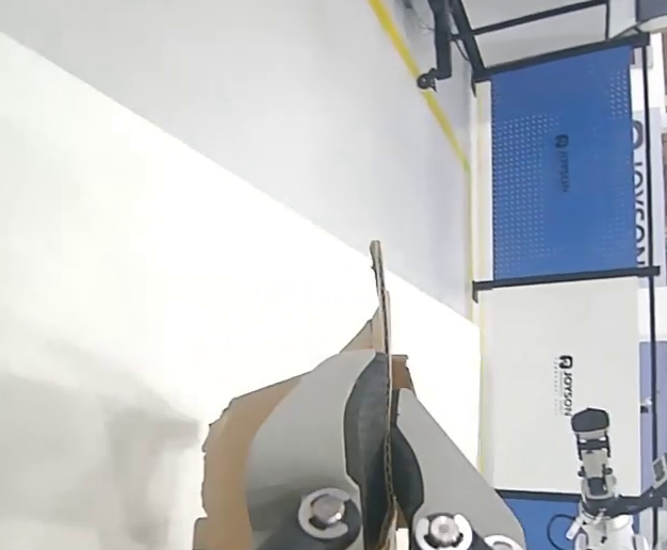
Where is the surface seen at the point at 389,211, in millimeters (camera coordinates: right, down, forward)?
(241, -265, 2279)

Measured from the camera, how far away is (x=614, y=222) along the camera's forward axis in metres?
3.276

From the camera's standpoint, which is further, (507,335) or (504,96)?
(504,96)

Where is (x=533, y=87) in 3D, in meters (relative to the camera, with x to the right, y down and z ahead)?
(1.408, -1.310, 3.798)

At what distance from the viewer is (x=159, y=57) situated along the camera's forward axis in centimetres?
120.2

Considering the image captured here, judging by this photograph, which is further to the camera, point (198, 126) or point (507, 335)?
point (507, 335)

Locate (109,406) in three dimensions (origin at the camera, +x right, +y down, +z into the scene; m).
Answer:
(-0.108, 0.063, 0.248)

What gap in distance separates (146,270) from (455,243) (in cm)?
306.8

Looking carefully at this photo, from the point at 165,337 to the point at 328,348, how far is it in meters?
0.193

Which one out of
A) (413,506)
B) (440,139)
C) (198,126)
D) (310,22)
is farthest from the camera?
(440,139)

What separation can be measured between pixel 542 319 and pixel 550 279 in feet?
0.887

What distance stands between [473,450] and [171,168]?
82.2 cm

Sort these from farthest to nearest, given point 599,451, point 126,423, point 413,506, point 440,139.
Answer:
point 440,139, point 599,451, point 126,423, point 413,506

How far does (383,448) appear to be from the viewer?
11.2 centimetres

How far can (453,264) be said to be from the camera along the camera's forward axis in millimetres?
3150

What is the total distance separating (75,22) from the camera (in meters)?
1.028

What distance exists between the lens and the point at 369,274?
21.76 inches

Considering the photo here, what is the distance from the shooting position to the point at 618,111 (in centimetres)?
344.5

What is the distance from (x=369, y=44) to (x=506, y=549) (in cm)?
237.8

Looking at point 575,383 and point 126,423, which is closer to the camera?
point 126,423

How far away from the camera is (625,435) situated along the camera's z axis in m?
2.896

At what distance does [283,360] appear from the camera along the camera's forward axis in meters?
0.390

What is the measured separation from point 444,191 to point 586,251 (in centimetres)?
108.3
